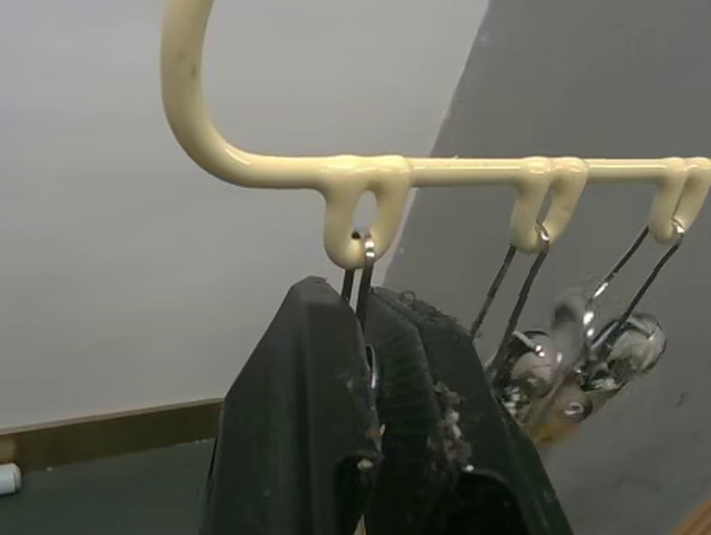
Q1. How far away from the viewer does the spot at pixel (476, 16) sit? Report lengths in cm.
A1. 85.9 centimetres

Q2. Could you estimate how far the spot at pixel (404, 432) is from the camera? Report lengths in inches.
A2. 2.8 inches

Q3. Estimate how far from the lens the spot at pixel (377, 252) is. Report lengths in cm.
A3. 10.6 centimetres

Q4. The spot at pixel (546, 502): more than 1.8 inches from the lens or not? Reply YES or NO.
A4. YES

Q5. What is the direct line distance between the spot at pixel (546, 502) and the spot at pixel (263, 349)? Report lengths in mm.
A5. 37 millimetres

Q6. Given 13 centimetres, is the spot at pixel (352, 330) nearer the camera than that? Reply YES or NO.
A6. YES

